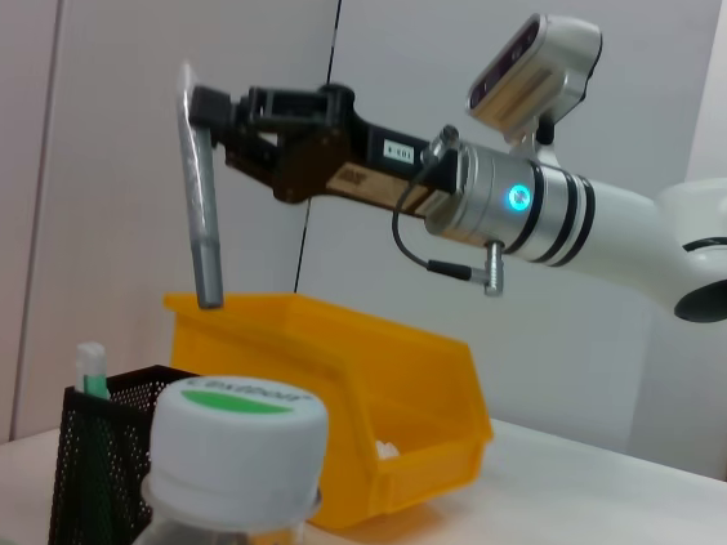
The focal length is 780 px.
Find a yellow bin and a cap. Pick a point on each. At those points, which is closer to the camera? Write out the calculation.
Yellow bin: at (398, 384), depth ≈ 63.1 cm
Cap: at (237, 442), depth ≈ 12.4 cm
Compare the depths: 12.4 < 63.1
Closer to the camera: cap
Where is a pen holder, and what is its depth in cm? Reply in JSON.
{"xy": [99, 513], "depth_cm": 36.0}
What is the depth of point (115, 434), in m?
0.356
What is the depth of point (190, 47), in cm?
69.9
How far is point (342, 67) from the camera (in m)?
0.956
